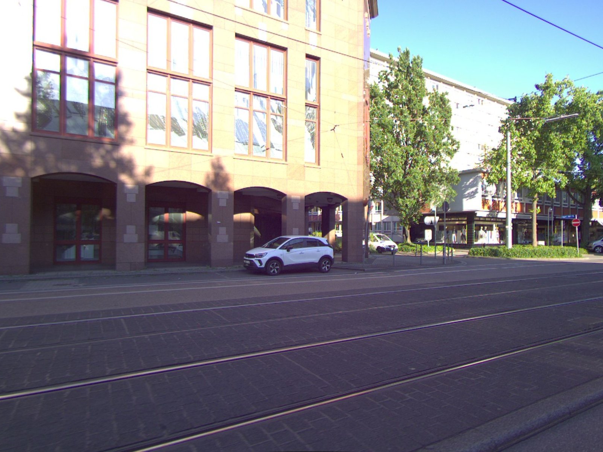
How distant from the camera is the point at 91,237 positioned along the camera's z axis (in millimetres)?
17203

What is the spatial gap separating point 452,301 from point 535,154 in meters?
35.0

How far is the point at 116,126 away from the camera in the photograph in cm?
1474

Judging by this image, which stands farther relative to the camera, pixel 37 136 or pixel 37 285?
pixel 37 136

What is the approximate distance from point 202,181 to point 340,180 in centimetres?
737

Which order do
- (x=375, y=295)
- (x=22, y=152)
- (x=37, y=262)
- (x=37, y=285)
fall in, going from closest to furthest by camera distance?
(x=375, y=295) → (x=37, y=285) → (x=22, y=152) → (x=37, y=262)

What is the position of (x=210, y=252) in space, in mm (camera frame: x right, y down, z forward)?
(-4008, 1134, 16501)

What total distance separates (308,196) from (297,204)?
680 cm

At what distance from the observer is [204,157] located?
16.3 meters

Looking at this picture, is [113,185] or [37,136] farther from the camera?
[113,185]

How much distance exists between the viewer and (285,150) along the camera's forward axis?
60.1 ft

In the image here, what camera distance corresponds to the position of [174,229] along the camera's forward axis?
62.1 feet

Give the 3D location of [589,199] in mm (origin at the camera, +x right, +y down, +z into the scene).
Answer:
(37394, -3326, 47026)

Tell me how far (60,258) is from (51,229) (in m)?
1.37

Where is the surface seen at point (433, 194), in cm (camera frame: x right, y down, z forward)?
(1272, -296, 3538)

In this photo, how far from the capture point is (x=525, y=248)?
29004mm

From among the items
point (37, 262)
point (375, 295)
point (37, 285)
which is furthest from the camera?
point (37, 262)

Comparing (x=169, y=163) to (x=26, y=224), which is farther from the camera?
(x=169, y=163)

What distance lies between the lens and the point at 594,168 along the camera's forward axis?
36285 millimetres

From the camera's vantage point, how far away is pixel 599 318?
600cm

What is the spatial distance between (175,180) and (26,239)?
6.66m

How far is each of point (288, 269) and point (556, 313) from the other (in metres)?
10.6

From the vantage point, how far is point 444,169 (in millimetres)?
37174
